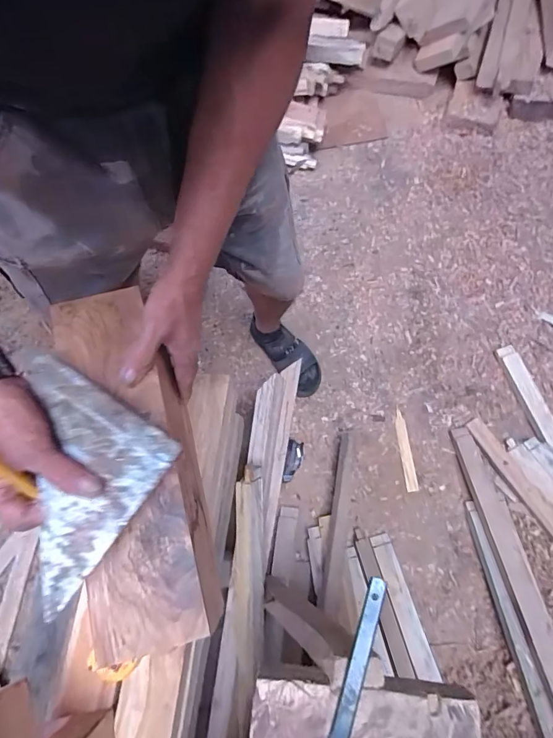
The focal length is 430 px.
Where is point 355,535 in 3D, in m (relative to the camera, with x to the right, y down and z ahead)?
(0.188, 0.394, 1.009)

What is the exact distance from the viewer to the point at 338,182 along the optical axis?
133.6cm

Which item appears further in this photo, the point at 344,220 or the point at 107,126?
the point at 344,220

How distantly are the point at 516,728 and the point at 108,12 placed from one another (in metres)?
1.255

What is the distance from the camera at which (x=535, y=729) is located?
0.816 meters

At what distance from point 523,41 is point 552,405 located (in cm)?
113.0

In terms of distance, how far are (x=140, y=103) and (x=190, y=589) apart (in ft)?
1.463

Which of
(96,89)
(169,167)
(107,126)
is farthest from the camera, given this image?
(169,167)

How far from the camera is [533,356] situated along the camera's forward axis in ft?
3.709

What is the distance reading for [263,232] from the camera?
60.3 centimetres

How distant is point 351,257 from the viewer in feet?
4.127

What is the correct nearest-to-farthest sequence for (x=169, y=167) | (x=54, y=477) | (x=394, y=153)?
1. (x=54, y=477)
2. (x=169, y=167)
3. (x=394, y=153)

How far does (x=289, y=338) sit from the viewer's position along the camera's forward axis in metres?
1.123

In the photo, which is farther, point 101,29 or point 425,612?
point 425,612

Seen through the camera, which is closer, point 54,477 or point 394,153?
point 54,477

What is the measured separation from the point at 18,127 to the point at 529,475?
1.140 m

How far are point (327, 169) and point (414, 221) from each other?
0.318 m

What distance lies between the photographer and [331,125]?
1379 mm

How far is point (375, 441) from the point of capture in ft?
3.566

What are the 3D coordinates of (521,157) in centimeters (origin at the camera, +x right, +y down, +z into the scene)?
(76.1, -65.7, 132.9)

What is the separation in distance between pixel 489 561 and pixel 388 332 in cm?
60.3

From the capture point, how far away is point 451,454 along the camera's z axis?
3.516 feet

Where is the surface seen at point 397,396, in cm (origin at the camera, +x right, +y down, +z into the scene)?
(31.8, 7.2, 112.5)
